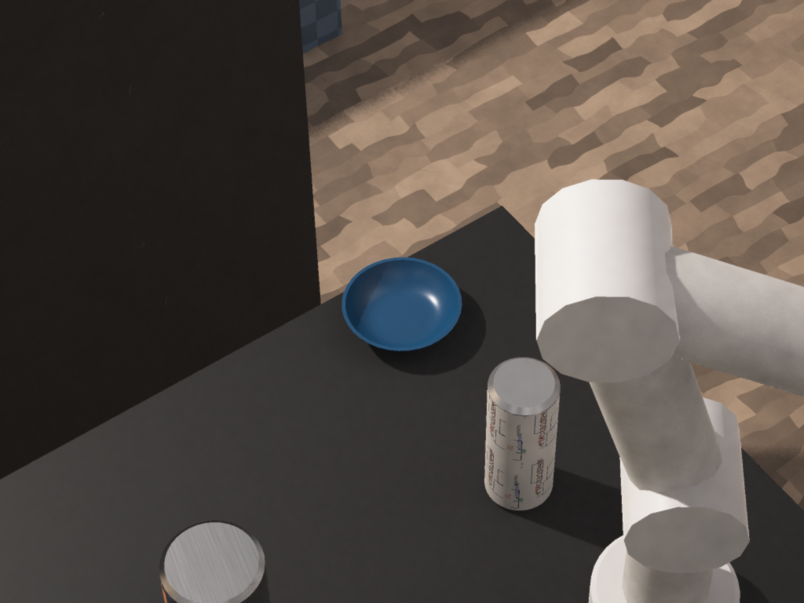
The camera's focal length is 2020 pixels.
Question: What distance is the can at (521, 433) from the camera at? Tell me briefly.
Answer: Depth: 148 centimetres.

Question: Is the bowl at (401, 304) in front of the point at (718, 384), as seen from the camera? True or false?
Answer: True.

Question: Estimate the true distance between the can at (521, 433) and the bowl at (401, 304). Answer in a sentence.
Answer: The distance is about 25 centimetres.

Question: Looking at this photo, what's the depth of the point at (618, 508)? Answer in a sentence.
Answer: I'd estimate 157 centimetres.

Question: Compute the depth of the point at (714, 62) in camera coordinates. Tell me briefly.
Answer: 296 centimetres, roughly.

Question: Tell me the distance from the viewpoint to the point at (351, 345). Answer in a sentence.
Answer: Its depth is about 167 centimetres.

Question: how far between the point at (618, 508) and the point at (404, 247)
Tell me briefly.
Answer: Around 121 centimetres.

